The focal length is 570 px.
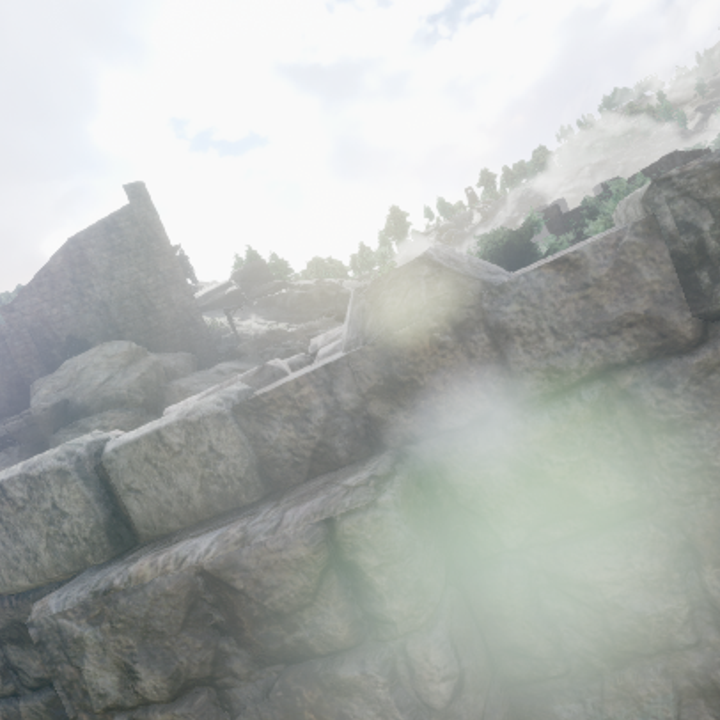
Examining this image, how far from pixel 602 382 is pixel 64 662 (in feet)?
5.95

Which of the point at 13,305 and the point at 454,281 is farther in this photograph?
the point at 13,305

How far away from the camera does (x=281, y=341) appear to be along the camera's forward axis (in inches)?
1533

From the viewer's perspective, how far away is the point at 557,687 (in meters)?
1.66

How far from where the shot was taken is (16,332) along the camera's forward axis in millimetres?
37228

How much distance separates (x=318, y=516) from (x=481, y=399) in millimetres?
534

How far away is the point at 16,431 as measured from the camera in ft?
103

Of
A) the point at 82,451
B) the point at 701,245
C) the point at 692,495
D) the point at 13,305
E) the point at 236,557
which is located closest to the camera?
the point at 701,245

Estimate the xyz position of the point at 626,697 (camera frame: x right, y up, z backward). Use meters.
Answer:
(0.79, -1.00, -1.59)

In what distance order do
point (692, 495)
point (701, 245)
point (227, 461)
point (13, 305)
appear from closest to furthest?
1. point (701, 245)
2. point (692, 495)
3. point (227, 461)
4. point (13, 305)

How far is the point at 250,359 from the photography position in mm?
36286

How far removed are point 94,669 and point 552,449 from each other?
59.9 inches

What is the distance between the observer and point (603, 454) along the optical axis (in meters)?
1.46

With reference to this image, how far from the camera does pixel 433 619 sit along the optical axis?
145 centimetres

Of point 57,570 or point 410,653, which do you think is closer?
point 410,653

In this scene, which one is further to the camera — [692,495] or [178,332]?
[178,332]

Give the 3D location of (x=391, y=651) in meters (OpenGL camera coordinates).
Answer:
(0.09, -0.75, -1.47)

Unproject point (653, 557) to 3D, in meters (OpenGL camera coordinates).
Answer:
(0.81, -0.55, -1.47)

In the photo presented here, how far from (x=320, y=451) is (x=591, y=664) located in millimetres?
1026

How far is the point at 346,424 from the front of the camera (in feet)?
5.67

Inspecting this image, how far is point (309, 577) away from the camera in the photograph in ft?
4.97

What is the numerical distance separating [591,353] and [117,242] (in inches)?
1635

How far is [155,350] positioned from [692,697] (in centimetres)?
4005
